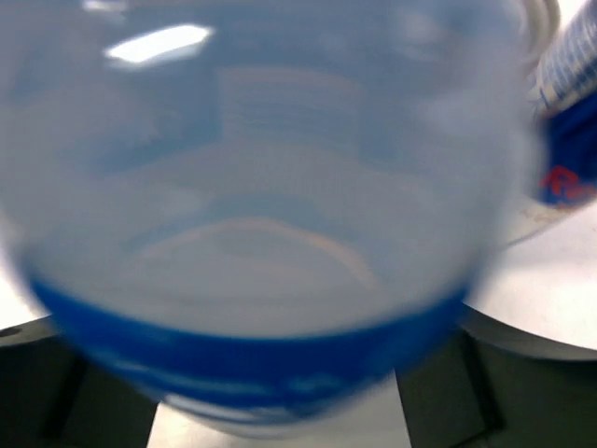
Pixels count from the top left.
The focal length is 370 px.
The estimated depth of point x=247, y=88 from the camera is 23.8 centimetres.
From the viewpoint of this photo, point x=386, y=384 is 17.8 centimetres away.
The scene depth at point x=415, y=403 is 10.7 centimetres.
As far as I can tell, point x=63, y=184 is 20.3 centimetres from the camera.
